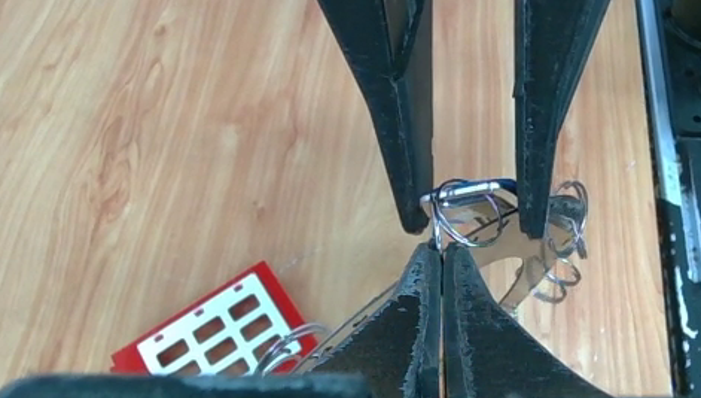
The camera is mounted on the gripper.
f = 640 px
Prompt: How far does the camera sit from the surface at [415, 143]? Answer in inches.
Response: I'd estimate 6 inches.

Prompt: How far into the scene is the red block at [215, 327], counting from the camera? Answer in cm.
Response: The depth is 37 centimetres.

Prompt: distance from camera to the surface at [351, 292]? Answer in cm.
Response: Maybe 41 centimetres.

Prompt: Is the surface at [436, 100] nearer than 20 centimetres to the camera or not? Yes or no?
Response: No.

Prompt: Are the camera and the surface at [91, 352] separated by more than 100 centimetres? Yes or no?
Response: No.

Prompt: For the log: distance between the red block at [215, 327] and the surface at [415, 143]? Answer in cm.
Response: The distance is about 25 centimetres.

